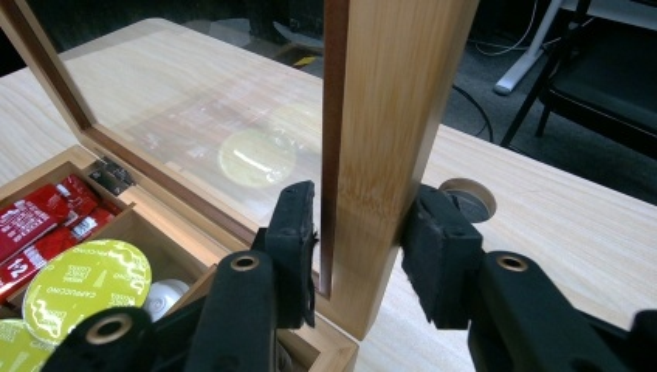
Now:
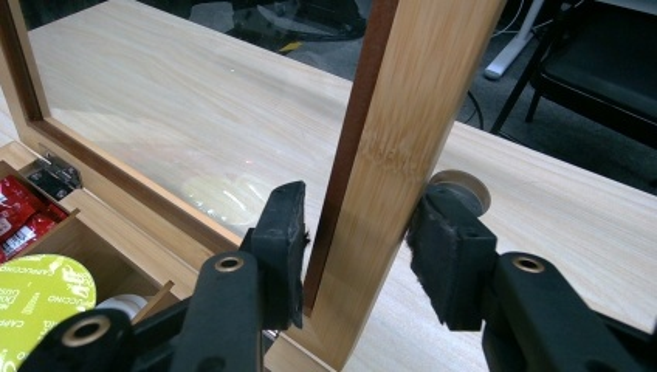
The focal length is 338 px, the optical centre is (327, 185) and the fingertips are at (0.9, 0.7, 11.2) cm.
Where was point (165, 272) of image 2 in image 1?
[210, 256]
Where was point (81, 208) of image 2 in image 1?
[136, 202]
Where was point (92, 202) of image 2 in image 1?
[145, 197]
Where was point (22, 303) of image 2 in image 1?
[93, 278]
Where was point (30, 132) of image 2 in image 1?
[85, 138]
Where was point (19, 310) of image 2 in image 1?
[91, 284]
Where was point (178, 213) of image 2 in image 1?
[213, 209]
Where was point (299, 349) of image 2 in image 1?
[327, 322]
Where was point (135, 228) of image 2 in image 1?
[184, 219]
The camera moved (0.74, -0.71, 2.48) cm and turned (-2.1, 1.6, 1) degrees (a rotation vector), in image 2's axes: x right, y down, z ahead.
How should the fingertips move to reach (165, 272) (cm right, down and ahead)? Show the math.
Same point in image 1: (210, 256)
Lens distortion: small
Corrected for the turn = (210, 256) rotated by (2.1, -1.6, -1) degrees = (201, 246)
Disparity in x = 201 - 165 = 36 px
Pixels from centre = 201 - 327 = -126 px
Depth = (focal length * move right - pixels from centre * move ahead) / disparity = (338 * 0.74 - (-126) * 2.48) / 36 = (250.12 - (-312.48)) / 36 = 562.6 / 36 = 15.6 cm
Right of the camera = (x - centre x) * depth / focal length = (165 - 327) * 15.6 / 338 = -7.5 cm
Down from the camera = (y - centre y) * depth / focal length = (272 - 185) * 15.6 / 338 = 4.0 cm
Offset = (right, down, depth) - fingertips = (-7.5, 4.0, 15.6) - (0.9, 0.7, 11.2) = (-8.4, 3.3, 4.4) cm
Between the fingers? no
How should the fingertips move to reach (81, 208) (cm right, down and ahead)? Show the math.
Same point in image 1: (136, 202)
Lens distortion: small
Corrected for the turn = (136, 202) rotated by (2.1, -1.6, -1) degrees = (124, 193)
Disparity in x = 124 - 81 = 43 px
Pixels from centre = 124 - 327 = -203 px
Depth = (focal length * move right - pixels from centre * move ahead) / disparity = (338 * 0.74 - (-203) * 2.48) / 43 = (250.12 - (-503.44)) / 43 = 753.56 / 43 = 17.5 cm
Right of the camera: about -12.9 cm
Down from the camera: about 1.2 cm
Offset = (right, down, depth) - fingertips = (-12.9, 1.2, 17.5) - (0.9, 0.7, 11.2) = (-13.8, 0.5, 6.3) cm
Between the fingers? no
